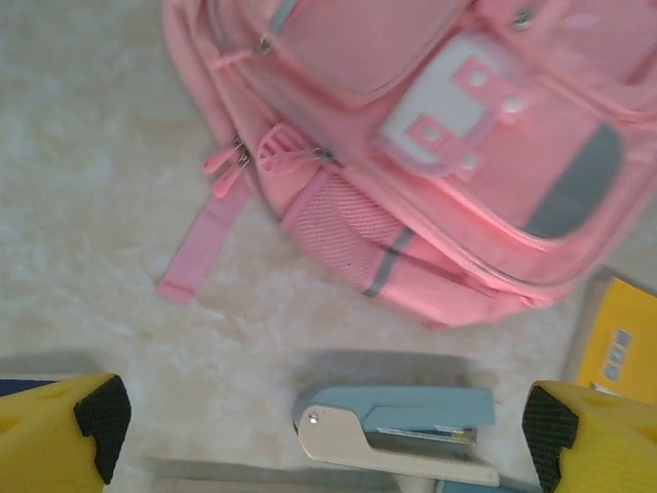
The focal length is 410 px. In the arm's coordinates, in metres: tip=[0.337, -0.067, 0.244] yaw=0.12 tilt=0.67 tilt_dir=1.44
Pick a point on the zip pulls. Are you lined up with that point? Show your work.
Zip pulls: pixel (226, 182)
Spot straight below the gripper: (269, 347)
Error right in the picture ≈ -0.037 m
Error up in the picture ≈ 0.126 m
Picture right, in the arm's axes = (cos(yaw), sin(yaw)) = (cos(0.12), sin(0.12)) = (0.993, 0.120)
Picture up, in the arm's axes = (-sin(yaw), cos(yaw)) = (-0.120, 0.993)
Move = error right × picture right + error up × picture up = -0.037 × (0.993, 0.120) + 0.126 × (-0.120, 0.993) = (-0.052, 0.121) m
New position = tip + move = (0.337, -0.067) + (-0.052, 0.121) = (0.285, 0.054) m
Distance to move = √((-0.052)² + 0.121²) = 0.132 m
Lined up (within 0.02 m)? 0.132 ≥ 0.02, so no
